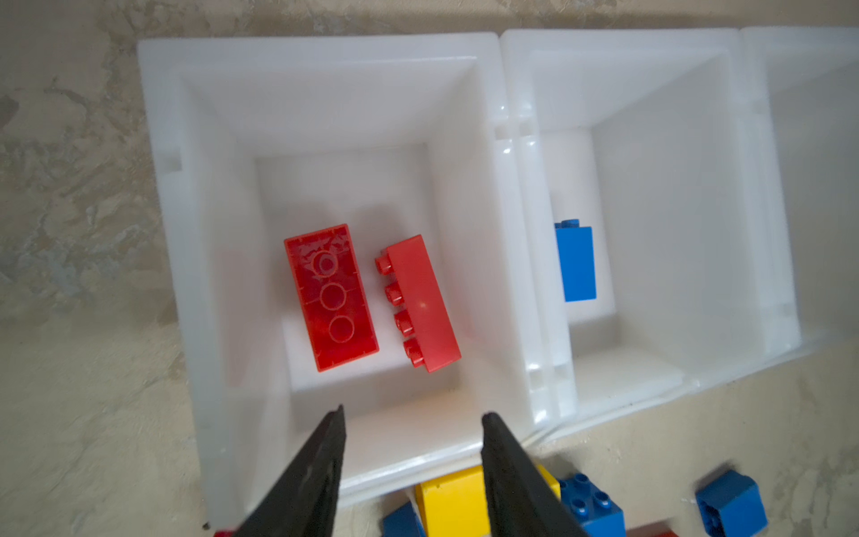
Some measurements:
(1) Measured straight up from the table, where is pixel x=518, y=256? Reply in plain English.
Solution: Its height is 7.9 centimeters.
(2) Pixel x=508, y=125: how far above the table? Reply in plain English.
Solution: It's 8.0 centimeters up.
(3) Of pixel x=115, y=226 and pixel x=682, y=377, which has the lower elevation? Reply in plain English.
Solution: It's pixel x=115, y=226.
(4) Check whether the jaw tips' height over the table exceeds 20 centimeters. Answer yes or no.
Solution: no
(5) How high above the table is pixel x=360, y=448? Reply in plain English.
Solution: Its height is 3.6 centimeters.
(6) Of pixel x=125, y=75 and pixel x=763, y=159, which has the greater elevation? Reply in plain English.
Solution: It's pixel x=763, y=159.
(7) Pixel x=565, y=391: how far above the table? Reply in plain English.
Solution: Its height is 8.0 centimeters.
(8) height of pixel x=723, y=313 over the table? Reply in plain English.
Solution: It's 6.4 centimeters up.
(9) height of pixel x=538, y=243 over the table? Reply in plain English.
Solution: Its height is 8.0 centimeters.
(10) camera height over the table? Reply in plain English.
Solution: It's 18.2 centimeters up.
